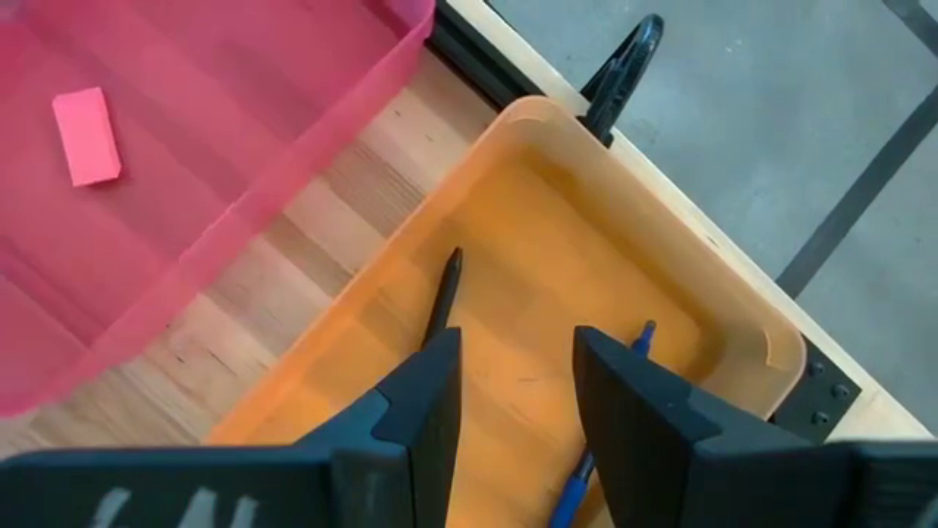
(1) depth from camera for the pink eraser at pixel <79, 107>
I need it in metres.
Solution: Approximately 0.246 metres
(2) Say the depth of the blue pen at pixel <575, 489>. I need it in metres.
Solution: Approximately 0.269 metres
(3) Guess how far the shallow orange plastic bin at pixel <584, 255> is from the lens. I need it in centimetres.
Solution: Approximately 28.3 centimetres
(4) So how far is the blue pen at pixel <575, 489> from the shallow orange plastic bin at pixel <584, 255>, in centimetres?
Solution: Approximately 13.3 centimetres
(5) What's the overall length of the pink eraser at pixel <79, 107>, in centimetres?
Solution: Approximately 4.8 centimetres
